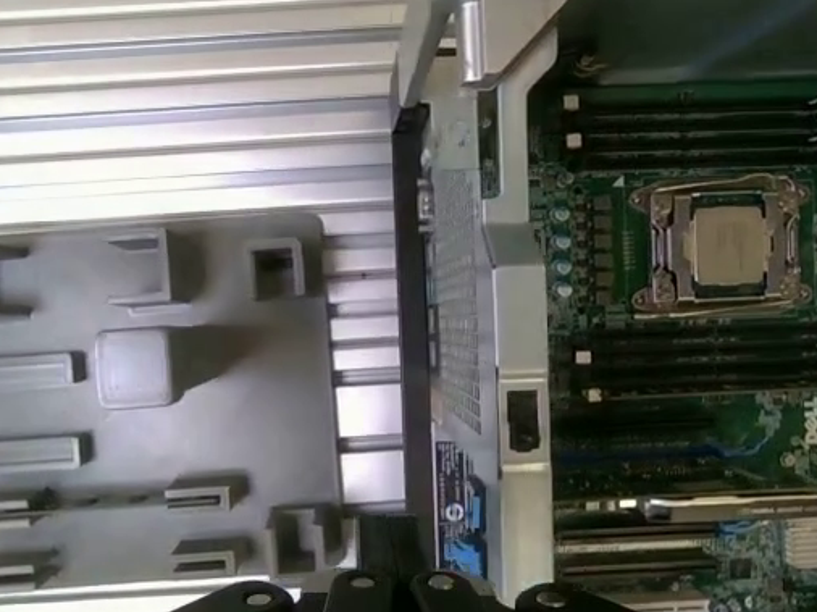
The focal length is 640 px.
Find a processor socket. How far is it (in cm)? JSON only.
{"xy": [725, 234], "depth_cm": 34.4}
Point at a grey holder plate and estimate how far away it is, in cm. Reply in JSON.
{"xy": [144, 393], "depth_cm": 22.8}
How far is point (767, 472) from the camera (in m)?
0.354
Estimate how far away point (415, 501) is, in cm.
36.1
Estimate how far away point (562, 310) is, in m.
0.353
